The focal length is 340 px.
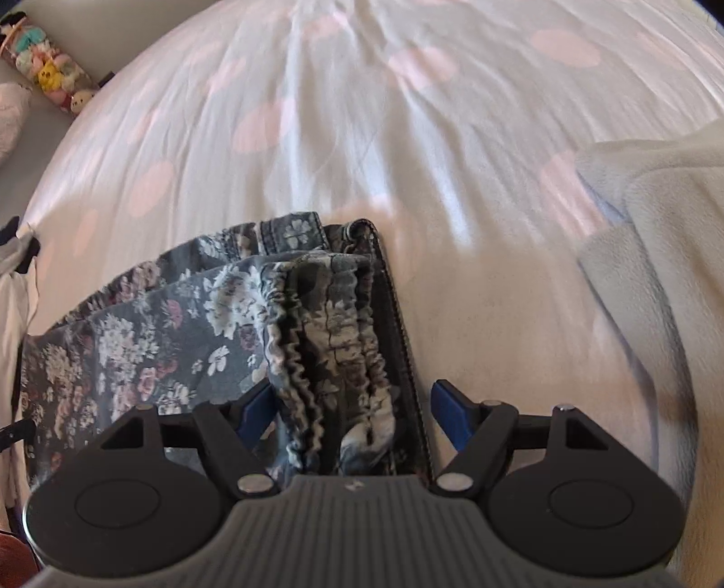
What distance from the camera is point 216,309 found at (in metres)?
0.174

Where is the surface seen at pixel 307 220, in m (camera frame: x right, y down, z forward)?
(-0.027, -0.046, 0.175)

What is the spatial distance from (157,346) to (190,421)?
0.440 feet

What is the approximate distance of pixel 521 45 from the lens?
0.180 metres

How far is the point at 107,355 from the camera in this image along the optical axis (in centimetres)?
20.9

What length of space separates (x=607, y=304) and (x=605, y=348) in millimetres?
20

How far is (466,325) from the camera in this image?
149 mm

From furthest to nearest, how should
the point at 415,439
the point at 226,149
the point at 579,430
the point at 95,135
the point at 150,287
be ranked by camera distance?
1. the point at 95,135
2. the point at 226,149
3. the point at 150,287
4. the point at 415,439
5. the point at 579,430

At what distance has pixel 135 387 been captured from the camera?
0.594 ft

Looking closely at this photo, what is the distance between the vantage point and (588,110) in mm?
152

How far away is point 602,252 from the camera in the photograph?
125 millimetres

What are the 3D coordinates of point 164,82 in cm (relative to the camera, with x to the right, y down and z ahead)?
(-30.8, -35.9, 38.9)

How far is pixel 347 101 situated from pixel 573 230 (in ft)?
0.580

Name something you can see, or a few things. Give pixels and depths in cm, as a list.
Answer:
- garment [181, 325]: 18.5 cm

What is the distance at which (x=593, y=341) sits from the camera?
0.124 metres

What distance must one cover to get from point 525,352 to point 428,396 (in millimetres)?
48

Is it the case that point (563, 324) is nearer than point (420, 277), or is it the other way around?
point (563, 324)

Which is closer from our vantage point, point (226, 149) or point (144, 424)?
point (144, 424)
